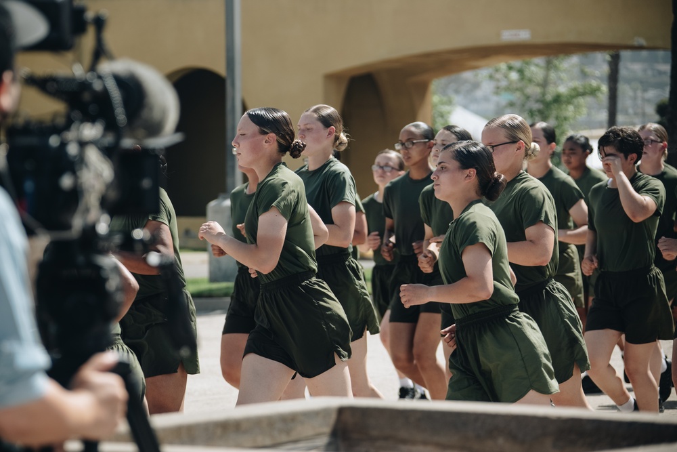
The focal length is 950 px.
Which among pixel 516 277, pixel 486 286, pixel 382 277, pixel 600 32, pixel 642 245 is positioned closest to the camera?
pixel 486 286

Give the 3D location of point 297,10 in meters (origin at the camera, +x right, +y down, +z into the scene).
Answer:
(-0.80, -4.18, 18.47)

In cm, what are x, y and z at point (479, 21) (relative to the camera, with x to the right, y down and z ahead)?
(251, -363, 1689)

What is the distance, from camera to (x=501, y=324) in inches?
180

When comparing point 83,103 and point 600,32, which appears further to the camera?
point 600,32

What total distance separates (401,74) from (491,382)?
52.6 feet

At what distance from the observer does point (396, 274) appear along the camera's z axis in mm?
7457

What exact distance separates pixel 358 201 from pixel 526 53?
39.7ft

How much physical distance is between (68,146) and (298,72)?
16.6m

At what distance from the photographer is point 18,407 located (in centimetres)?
187

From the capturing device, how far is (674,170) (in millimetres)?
7785

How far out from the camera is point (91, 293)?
7.00 feet

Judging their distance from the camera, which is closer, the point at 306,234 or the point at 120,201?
the point at 120,201

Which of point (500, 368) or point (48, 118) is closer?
point (48, 118)

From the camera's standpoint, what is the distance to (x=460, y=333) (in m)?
4.66

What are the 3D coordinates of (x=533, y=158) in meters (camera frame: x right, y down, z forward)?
(1.24, -0.43, 6.04)

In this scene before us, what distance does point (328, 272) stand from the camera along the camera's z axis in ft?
20.8

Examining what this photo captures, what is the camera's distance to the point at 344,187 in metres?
6.12

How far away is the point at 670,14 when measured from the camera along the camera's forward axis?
52.7ft

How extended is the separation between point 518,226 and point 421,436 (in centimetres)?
273

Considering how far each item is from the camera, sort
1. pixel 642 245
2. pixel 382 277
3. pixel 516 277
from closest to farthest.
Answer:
pixel 516 277
pixel 642 245
pixel 382 277

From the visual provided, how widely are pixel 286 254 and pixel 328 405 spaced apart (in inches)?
86.4

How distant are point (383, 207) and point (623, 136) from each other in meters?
2.12
